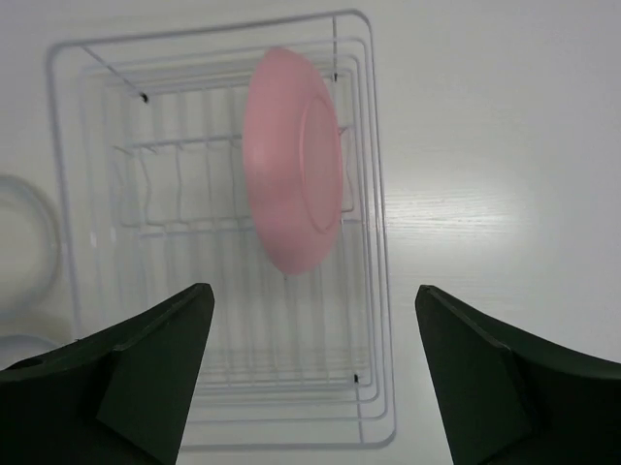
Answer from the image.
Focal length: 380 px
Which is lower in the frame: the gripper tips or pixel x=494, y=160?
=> The gripper tips are lower in the frame.
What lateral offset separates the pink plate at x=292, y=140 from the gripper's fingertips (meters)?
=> Best guess: 0.013 m to the left.
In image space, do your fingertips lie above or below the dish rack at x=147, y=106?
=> In the photo, the fingertips are below the dish rack at x=147, y=106.
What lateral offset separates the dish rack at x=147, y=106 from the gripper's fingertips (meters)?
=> Best guess: 0.200 m to the left.
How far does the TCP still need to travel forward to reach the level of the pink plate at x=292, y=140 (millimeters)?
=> About 147 mm along the axis.
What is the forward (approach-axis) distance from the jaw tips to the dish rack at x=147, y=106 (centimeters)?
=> The dish rack at x=147, y=106: 34.4 cm.
